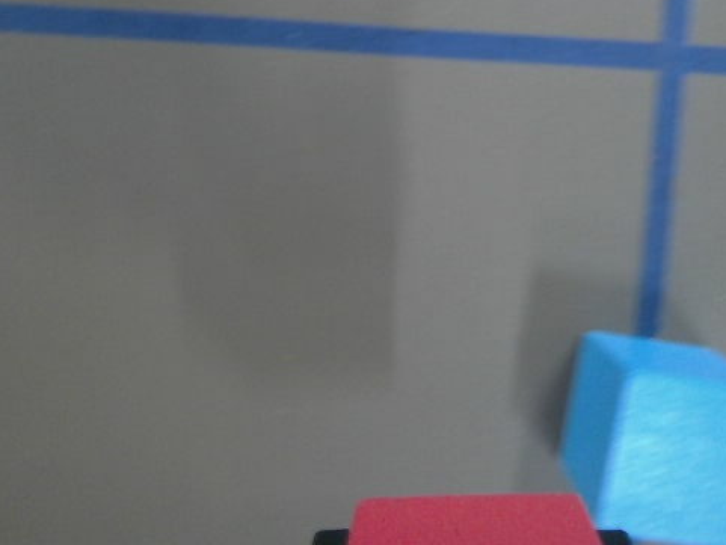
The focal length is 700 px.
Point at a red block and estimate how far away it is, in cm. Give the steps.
Location: (453, 518)
Edges: (355, 519), (589, 519)
Span in pixels = 589 - 355 = 234 px
Physical span: about 4.9 cm
Distance = focal length * physical span / span in pixels = 700 * 4.9 / 234 = 14.7 cm
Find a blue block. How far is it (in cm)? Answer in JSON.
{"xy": [670, 424], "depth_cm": 22.9}
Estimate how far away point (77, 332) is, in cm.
26.8
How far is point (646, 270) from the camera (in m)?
0.274
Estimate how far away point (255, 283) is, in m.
0.269
